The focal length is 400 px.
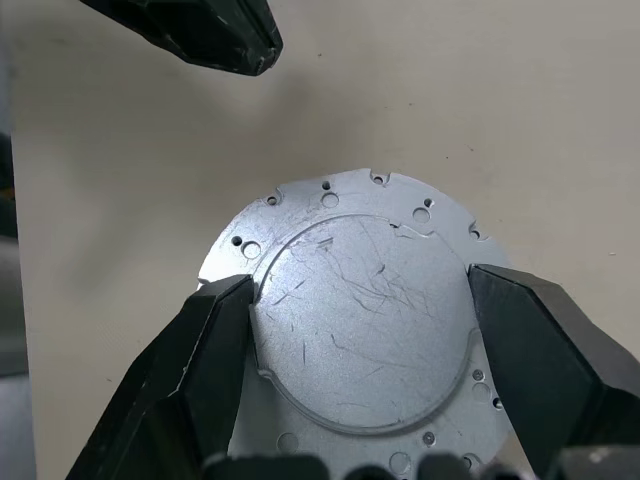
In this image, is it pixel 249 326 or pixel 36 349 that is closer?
pixel 249 326

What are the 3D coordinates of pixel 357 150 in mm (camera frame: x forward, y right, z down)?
(154, 17, -35)

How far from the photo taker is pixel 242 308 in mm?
92

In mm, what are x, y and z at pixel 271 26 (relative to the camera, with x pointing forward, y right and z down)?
(87, -9, -47)

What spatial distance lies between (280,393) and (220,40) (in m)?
0.08

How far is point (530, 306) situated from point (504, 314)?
0.45 inches

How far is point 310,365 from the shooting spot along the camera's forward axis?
0.303ft

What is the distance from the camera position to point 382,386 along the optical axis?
9.1 centimetres

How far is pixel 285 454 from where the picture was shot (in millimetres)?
88

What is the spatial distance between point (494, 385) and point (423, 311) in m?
0.02

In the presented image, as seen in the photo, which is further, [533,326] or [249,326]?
[249,326]

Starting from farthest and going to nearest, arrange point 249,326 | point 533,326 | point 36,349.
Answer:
point 36,349 → point 249,326 → point 533,326

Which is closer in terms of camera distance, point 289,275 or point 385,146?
point 289,275

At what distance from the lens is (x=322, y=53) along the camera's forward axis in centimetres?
16.3

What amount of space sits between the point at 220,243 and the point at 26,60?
0.13 meters

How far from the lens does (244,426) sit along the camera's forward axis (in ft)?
0.29

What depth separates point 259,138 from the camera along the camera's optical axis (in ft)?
0.49

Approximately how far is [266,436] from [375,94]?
13.1cm

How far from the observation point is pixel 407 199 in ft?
0.35

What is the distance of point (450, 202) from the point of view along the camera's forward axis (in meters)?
0.11

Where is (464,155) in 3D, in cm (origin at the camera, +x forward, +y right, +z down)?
(15.5, 6.0, -3.3)

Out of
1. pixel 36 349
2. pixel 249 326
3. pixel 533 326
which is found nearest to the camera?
pixel 533 326
